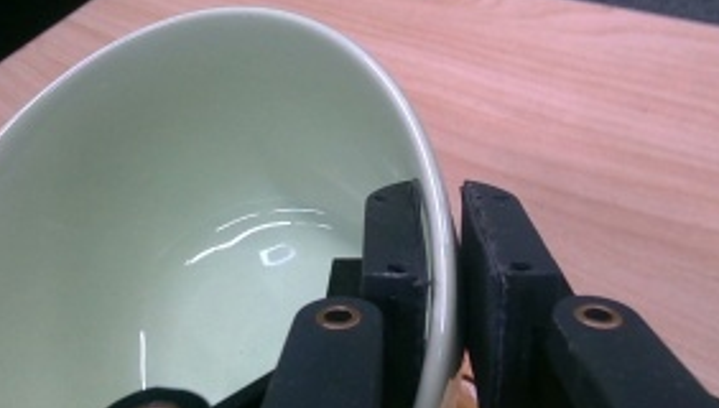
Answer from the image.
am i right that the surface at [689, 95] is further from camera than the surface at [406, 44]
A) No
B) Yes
A
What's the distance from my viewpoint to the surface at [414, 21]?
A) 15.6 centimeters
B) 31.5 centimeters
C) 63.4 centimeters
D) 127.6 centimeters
B
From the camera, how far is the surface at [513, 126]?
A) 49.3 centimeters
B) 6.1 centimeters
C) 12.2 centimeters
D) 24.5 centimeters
D
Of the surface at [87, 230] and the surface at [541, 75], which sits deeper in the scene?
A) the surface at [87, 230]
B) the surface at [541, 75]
B
